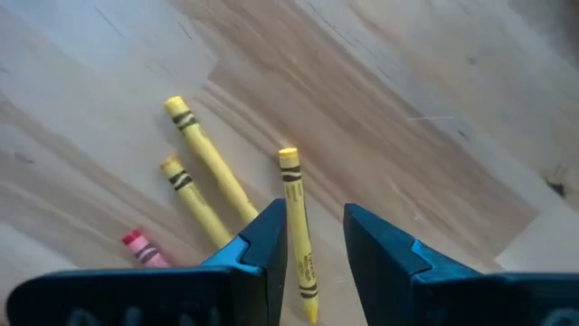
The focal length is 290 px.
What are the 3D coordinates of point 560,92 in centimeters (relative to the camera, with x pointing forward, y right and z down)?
(13.8, 12.7, -3.4)

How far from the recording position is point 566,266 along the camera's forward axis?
158 mm

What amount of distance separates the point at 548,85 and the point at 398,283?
0.137 m

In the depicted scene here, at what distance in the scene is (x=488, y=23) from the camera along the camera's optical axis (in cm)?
13.1

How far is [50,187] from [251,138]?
0.327 feet

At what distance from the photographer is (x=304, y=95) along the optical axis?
13.4 cm

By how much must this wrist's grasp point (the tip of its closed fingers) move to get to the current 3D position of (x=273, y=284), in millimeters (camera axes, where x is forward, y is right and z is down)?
(-38, -15, 11)

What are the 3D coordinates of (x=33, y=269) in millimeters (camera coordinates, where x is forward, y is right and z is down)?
(147, -132, 53)

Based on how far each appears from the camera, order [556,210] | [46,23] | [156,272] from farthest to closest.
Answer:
[556,210] > [46,23] > [156,272]

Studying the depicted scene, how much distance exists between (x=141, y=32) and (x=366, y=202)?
129 mm

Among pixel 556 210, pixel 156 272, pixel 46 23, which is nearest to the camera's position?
pixel 156 272

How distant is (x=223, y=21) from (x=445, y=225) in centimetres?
14.5

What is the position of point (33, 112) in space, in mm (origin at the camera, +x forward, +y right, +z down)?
(131, -118, -23)

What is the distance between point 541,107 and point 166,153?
18.0 cm

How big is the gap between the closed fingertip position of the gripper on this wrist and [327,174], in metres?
0.036

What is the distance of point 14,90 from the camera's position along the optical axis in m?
0.129

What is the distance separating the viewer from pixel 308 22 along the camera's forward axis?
12.8cm

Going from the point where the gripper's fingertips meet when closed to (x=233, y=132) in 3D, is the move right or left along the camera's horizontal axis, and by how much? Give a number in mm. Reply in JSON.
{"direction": "left", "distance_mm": 38}

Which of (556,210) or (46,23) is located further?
(556,210)

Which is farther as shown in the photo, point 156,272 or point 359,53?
point 359,53

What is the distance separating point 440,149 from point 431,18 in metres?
0.060

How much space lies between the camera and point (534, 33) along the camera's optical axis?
0.132m

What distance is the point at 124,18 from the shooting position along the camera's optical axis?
12.5 cm

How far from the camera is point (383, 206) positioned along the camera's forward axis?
14.6cm

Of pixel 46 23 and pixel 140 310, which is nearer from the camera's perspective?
pixel 140 310

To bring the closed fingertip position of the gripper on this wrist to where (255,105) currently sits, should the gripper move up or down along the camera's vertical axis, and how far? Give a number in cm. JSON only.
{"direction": "up", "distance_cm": 4.5}

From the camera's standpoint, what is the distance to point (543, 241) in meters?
0.154
